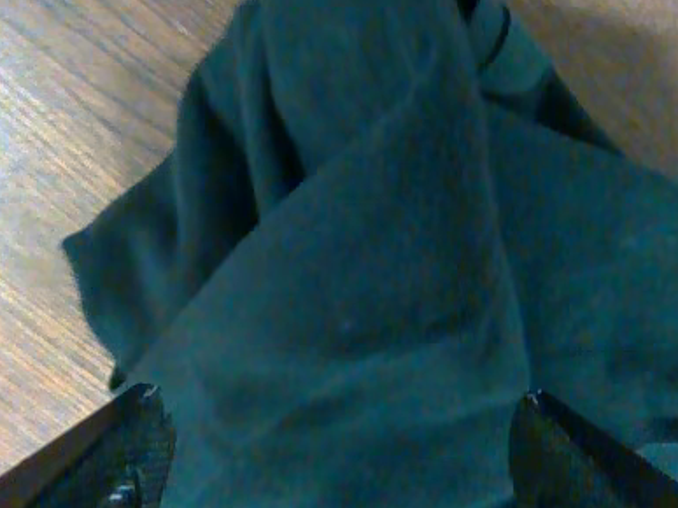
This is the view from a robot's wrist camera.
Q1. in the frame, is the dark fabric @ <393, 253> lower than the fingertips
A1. No.

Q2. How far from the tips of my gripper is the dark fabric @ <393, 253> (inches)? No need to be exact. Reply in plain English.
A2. Right now, the dark fabric @ <393, 253> is 1 inch from the gripper tips.

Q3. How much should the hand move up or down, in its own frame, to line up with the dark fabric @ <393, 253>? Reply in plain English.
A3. The up/down move of the end effector in its own frame that lines it up with the dark fabric @ <393, 253> is 0.8 inches up.

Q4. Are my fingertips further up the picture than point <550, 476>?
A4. Yes.

